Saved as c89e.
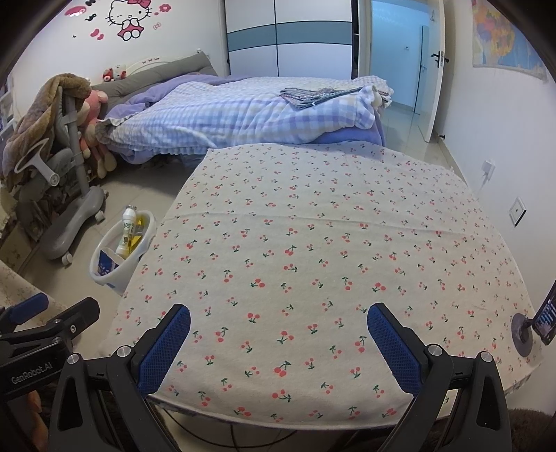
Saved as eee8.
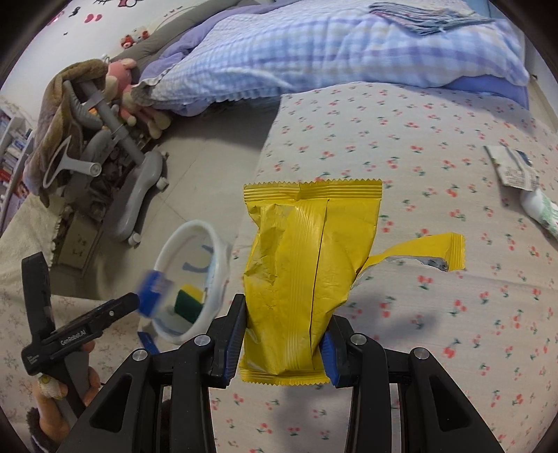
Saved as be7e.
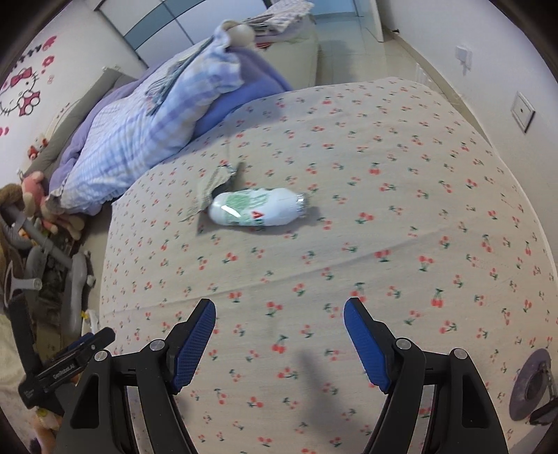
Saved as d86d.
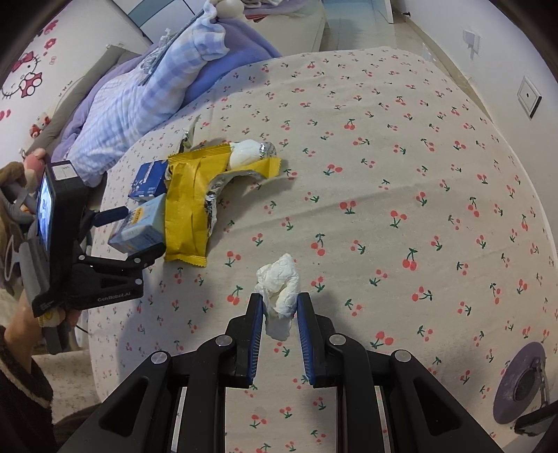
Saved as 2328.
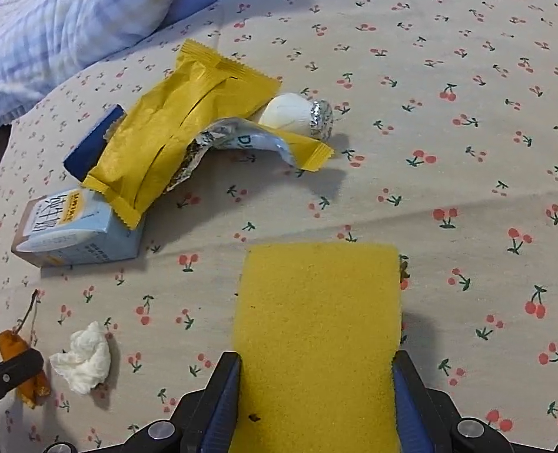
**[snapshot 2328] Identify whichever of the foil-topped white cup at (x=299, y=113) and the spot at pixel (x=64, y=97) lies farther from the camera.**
The spot at pixel (x=64, y=97)

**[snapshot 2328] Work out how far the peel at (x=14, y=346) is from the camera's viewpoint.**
21 cm

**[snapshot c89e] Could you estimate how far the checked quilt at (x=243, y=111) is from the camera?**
60 cm

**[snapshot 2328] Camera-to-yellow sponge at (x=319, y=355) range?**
11 cm

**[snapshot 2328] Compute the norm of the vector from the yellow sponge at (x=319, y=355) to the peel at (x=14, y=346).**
25 cm

